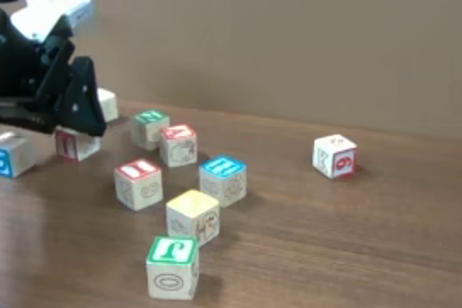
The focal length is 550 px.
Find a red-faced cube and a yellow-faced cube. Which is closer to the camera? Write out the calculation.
Red-faced cube: at (333, 148), depth ≈ 51.8 cm
Yellow-faced cube: at (194, 208), depth ≈ 41.6 cm
Comparison: 41.6 < 51.8
Closer to the camera: yellow-faced cube
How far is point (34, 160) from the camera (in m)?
0.529
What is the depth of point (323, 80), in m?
0.620
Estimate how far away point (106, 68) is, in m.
0.680
